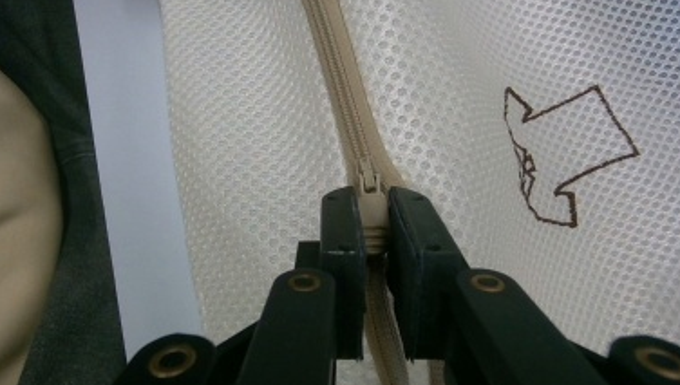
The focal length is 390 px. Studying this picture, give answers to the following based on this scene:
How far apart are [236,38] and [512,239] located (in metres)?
0.130

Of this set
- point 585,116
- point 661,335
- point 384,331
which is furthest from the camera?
point 585,116

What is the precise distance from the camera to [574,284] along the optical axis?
0.154 metres

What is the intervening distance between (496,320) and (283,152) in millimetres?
92

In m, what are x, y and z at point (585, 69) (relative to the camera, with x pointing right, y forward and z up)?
(0.106, 0.169, 0.053)

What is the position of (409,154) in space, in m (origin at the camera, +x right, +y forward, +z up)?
(0.018, 0.103, 0.010)

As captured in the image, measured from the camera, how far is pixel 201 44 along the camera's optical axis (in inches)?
5.90

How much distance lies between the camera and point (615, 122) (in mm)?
164

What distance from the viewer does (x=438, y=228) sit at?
0.268 ft

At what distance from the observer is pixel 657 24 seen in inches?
6.58

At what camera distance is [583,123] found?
16.5 cm

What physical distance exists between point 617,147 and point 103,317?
268 millimetres

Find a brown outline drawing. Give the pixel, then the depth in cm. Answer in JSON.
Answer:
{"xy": [559, 150], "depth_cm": 16.5}

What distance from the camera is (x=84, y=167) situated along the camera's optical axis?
0.253 metres

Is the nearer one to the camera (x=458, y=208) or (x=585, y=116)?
(x=458, y=208)

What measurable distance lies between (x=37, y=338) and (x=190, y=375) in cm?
21.1

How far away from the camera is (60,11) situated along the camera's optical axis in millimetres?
261

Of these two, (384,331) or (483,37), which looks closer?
(384,331)
